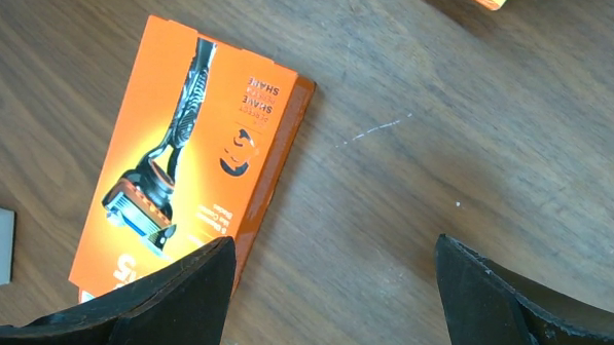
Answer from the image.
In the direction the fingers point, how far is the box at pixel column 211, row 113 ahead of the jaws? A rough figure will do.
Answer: ~9 centimetres
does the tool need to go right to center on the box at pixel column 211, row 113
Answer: Nope
